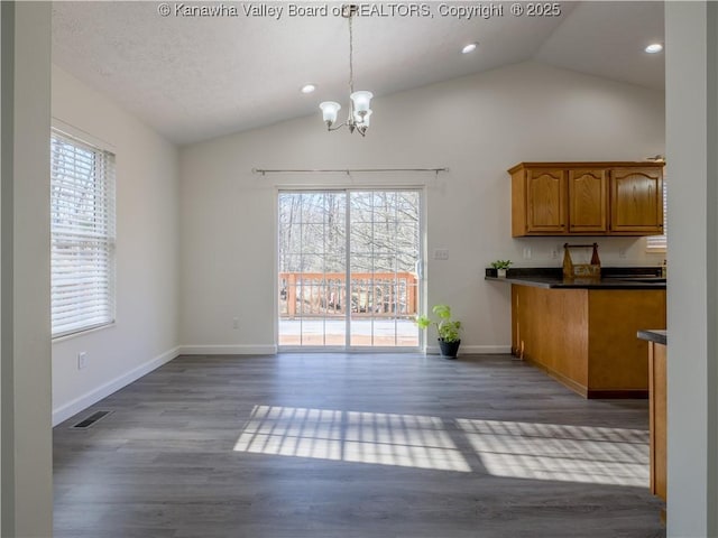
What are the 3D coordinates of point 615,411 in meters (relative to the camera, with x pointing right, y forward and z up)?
(1.89, 2.94, -1.05)

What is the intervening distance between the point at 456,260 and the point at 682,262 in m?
3.90

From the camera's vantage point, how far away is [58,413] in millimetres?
2738

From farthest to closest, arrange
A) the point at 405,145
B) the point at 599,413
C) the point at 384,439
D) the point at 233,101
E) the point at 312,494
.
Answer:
the point at 405,145 → the point at 233,101 → the point at 599,413 → the point at 384,439 → the point at 312,494

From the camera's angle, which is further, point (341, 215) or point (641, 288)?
point (341, 215)

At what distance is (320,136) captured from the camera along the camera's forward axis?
4.84 meters

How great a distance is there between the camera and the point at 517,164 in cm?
482

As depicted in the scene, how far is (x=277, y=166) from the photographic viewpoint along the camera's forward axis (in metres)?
4.84

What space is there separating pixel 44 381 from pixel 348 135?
14.2 ft

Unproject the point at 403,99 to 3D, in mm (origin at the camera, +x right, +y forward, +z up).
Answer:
(540, 4855, 2073)

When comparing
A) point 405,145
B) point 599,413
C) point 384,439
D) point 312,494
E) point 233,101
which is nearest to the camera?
point 312,494

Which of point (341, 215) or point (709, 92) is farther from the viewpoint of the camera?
point (341, 215)

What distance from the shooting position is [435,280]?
485cm

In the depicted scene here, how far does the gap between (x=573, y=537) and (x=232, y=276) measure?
417cm

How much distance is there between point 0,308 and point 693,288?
1.60 meters

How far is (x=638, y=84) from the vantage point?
4852 millimetres

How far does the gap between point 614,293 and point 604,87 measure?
10.00ft

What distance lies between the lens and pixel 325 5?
9.52 ft

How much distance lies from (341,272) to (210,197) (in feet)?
6.05

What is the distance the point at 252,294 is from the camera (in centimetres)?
486

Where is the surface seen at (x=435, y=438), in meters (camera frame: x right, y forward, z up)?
(0.47, 2.46, -1.05)

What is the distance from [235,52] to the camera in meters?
3.13

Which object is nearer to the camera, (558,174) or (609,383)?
(609,383)
